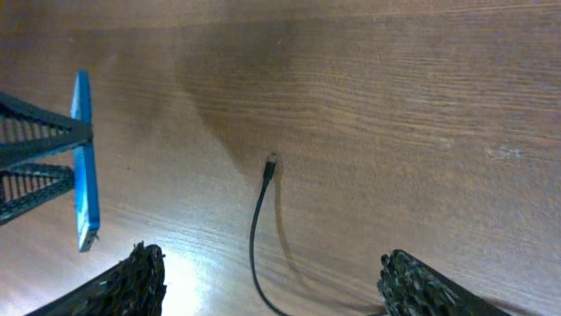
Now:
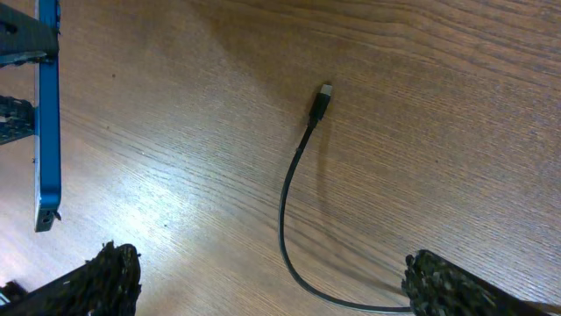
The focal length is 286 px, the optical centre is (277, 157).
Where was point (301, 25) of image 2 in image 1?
[251, 118]
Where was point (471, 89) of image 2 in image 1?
[360, 145]
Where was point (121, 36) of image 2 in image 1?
[133, 139]
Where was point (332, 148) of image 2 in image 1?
[283, 199]
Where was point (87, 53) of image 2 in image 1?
[108, 154]
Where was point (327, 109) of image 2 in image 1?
[274, 171]
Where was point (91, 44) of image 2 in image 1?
[112, 147]
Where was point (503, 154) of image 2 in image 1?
[391, 186]
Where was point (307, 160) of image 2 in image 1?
[267, 210]
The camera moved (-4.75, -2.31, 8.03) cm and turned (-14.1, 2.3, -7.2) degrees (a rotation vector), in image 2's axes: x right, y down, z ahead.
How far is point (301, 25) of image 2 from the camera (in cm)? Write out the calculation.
In image 1: (251, 118)
Lens distortion: small
Without the rotation = (251, 118) rotated by (14.1, -2.3, 7.2) degrees = (247, 38)
Disparity in x = 247 - 301 = -54 px
Pixels from centre = 247 - 277 = -30 px
Depth = (focal length * move right - pixels from centre * move ahead) / disparity = (286 * (-4.75) - (-30) * 8.03) / (-54) = (-1358.5 - (-240.9)) / (-54) = -1117.6 / (-54) = 20.7 cm
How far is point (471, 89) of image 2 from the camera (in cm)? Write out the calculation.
In image 1: (360, 145)
Lens distortion: small
Without the rotation = (360, 145) rotated by (14.1, -2.3, 7.2) degrees = (356, 83)
Disparity in x = 356 - 471 = -115 px
Pixels from centre = 356 - 277 = 79 px
Depth = (focal length * move right - pixels from centre * move ahead) / disparity = (286 * (-4.75) - 79 * 8.03) / (-115) = (-1358.5 - 634.37) / (-115) = -1992.87 / (-115) = 17.3 cm
